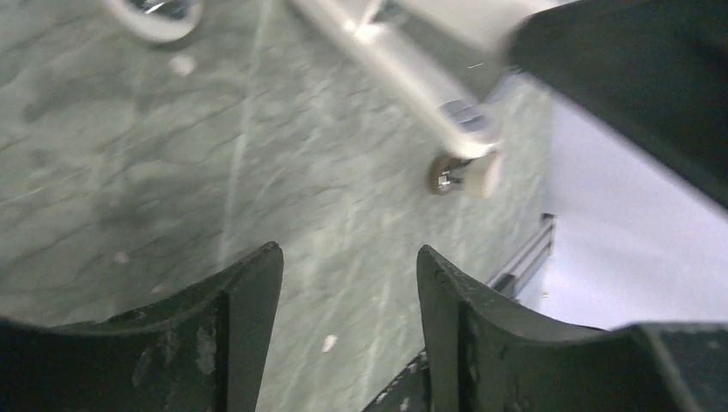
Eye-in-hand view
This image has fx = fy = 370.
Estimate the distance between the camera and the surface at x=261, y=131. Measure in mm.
The surface at x=261, y=131 has a depth from the camera of 156 mm.
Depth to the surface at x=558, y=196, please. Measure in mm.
The camera sees the surface at x=558, y=196 at a depth of 576 mm.
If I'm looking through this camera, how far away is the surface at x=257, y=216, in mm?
The surface at x=257, y=216 sits 162 mm from the camera.
